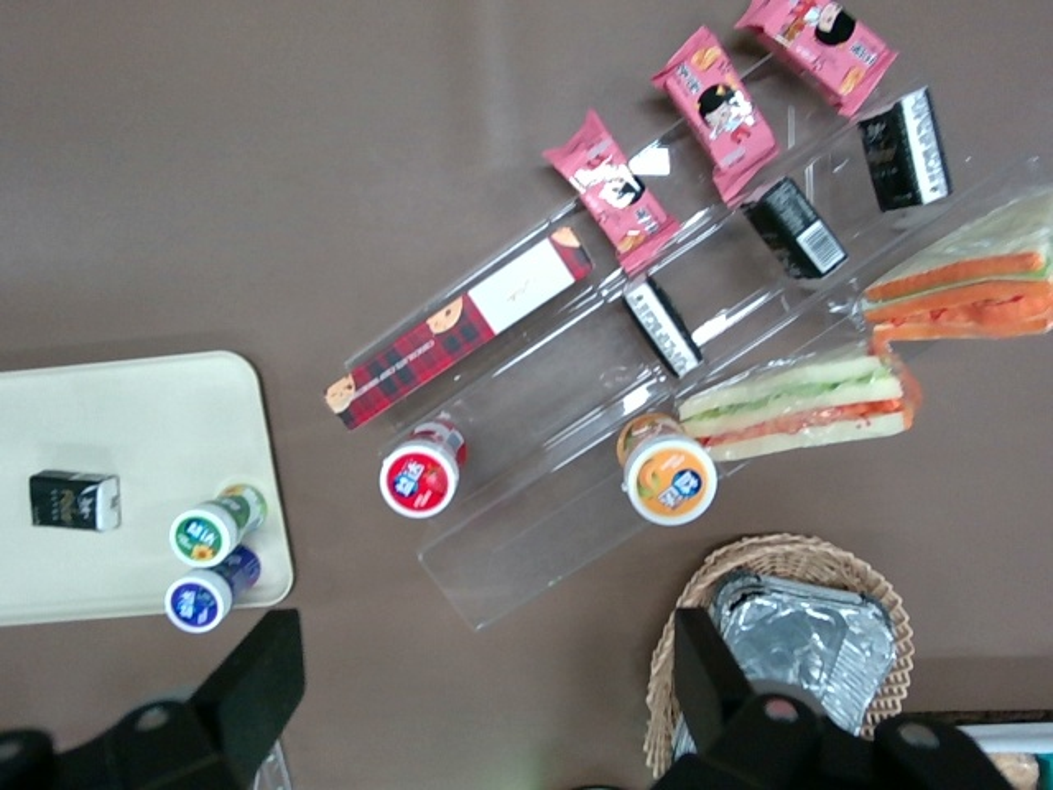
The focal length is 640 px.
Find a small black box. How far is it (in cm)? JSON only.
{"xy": [74, 501], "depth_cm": 61.3}
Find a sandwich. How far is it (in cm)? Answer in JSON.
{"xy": [849, 394], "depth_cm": 35.9}
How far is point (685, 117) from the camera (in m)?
0.512
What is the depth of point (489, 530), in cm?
63.5
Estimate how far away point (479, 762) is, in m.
0.687
